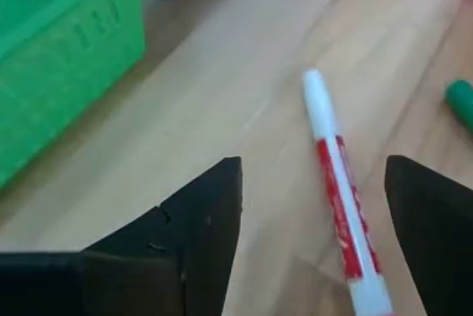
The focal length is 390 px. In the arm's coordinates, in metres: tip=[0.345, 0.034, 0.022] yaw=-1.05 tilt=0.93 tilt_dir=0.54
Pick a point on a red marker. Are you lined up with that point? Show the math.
Red marker: at (339, 183)
Where the gripper would land, going straight down: (314, 213)
Error right in the image ≈ 0.008 m
Error up in the image ≈ 0.007 m
Image right, in the arm's axes = (cos(yaw), sin(yaw)) = (cos(-1.05), sin(-1.05)) = (0.498, -0.867)
Image up, in the arm's axes = (-sin(yaw), cos(yaw)) = (0.867, 0.498)
Move = error right · image right + error up · image up = 0.008 · (0.498, -0.867) + 0.007 · (0.867, 0.498) = (0.010, -0.003) m
Target = tip + move = (0.345, 0.034) + (0.010, -0.003) = (0.355, 0.031) m
Length of the move = √(0.010² + (-0.003)²) = 0.010 m
Lined up (within 0.02 m)? 0.010 < 0.02, so yes
